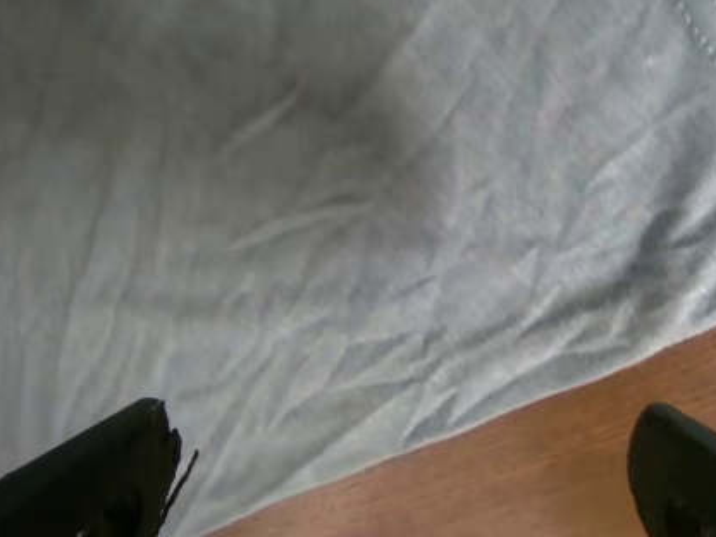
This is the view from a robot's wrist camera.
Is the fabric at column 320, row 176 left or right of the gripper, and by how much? 0.9 in left.
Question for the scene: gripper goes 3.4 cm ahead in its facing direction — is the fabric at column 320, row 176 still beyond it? Yes.
